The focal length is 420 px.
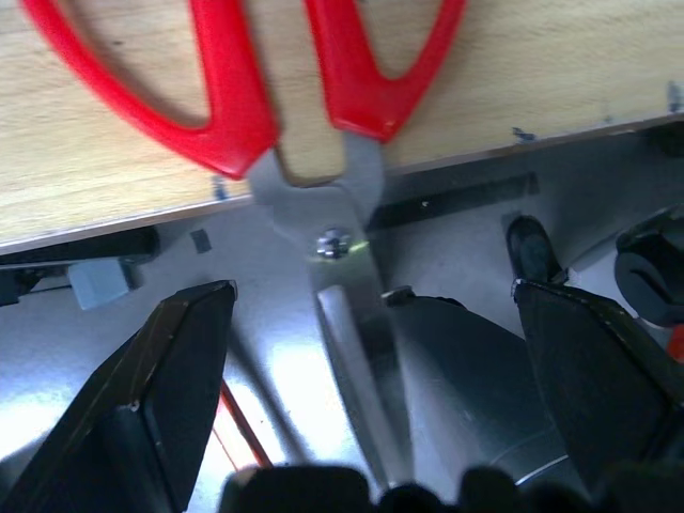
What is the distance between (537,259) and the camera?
705 millimetres

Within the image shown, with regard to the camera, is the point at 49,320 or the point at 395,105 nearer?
the point at 395,105

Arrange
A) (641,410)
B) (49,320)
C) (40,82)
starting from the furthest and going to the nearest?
(49,320)
(40,82)
(641,410)

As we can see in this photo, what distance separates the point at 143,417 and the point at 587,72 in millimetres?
149

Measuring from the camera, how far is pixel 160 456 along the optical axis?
0.210 ft

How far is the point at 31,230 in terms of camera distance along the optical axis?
0.119 metres

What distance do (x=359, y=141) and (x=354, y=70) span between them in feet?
0.062

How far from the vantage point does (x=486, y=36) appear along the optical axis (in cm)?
12.5

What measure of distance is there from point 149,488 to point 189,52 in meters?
0.106

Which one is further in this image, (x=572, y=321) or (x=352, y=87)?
(x=352, y=87)

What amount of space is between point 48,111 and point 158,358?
91 millimetres

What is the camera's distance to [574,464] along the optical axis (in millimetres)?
78

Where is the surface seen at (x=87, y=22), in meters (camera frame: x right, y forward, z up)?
(-0.066, 0.109, 0.061)

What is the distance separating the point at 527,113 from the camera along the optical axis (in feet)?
0.421

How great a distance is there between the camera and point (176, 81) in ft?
0.377

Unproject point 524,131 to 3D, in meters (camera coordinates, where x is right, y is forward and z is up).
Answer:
(0.056, 0.129, 0.039)

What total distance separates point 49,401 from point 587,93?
903mm

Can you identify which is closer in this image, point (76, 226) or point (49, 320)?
point (76, 226)

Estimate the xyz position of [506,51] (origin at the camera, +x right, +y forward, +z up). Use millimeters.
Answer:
(49, 126, 62)

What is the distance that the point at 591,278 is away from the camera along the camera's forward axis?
511 mm

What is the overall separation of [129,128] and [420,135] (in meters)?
0.082

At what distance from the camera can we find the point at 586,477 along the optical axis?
0.074m

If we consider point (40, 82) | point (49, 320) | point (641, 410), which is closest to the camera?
point (641, 410)
